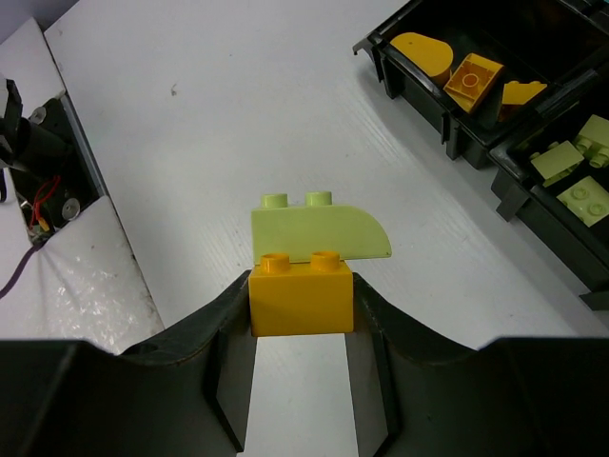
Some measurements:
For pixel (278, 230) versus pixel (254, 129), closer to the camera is pixel (278, 230).
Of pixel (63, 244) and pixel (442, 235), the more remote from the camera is pixel (63, 244).
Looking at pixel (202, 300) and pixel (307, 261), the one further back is pixel (202, 300).
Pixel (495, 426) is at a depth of 3.7 cm.
